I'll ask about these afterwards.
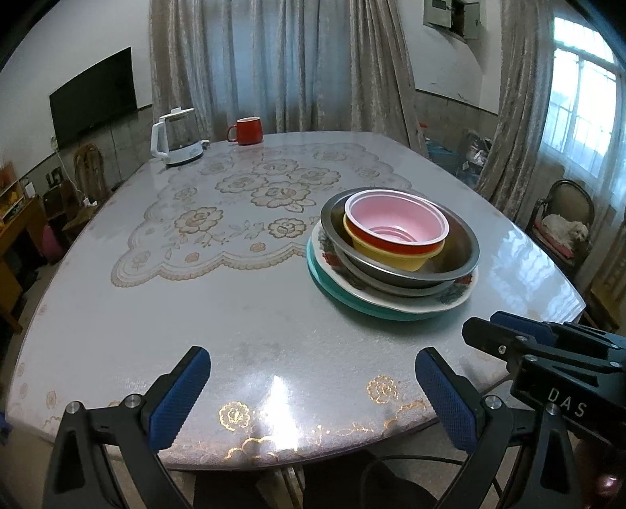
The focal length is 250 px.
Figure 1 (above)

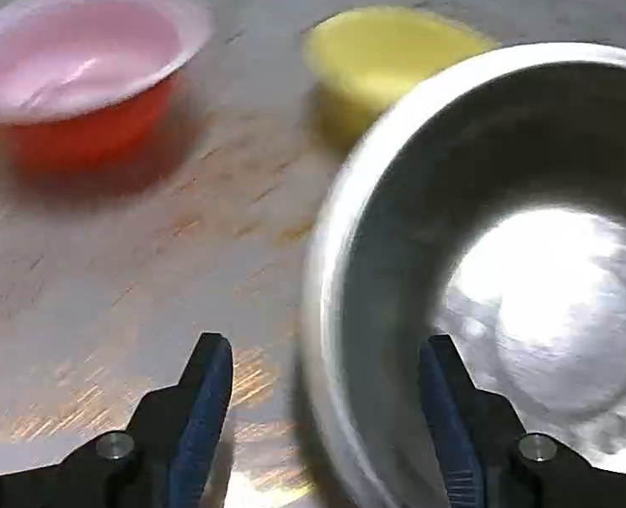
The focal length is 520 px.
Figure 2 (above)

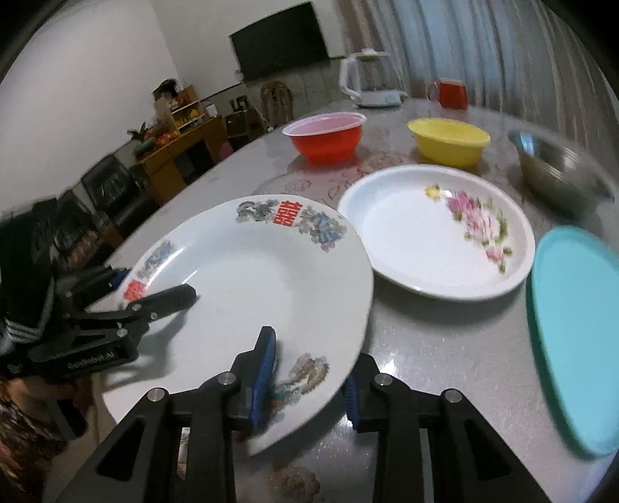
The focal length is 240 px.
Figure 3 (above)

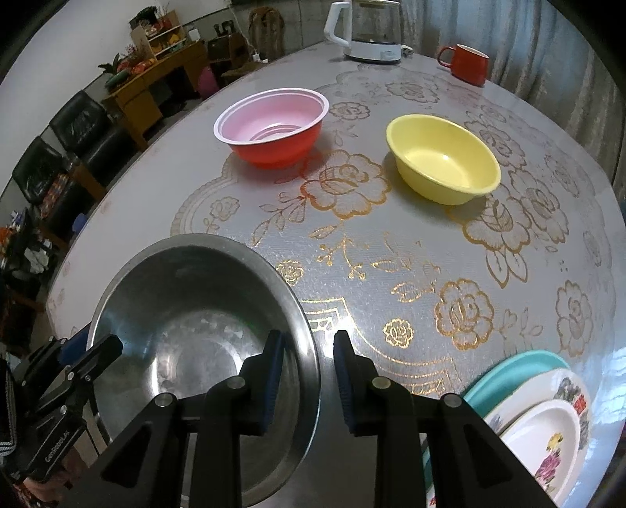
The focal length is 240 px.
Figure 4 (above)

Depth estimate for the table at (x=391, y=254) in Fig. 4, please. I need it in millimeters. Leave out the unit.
185
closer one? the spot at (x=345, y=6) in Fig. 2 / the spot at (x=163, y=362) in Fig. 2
spot at (x=163, y=362) in Fig. 2
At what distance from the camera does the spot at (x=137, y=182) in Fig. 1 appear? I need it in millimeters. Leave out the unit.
586
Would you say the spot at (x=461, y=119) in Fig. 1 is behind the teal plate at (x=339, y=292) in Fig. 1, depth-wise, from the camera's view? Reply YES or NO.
YES
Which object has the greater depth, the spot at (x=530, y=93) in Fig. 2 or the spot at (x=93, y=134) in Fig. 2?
spot at (x=93, y=134) in Fig. 2
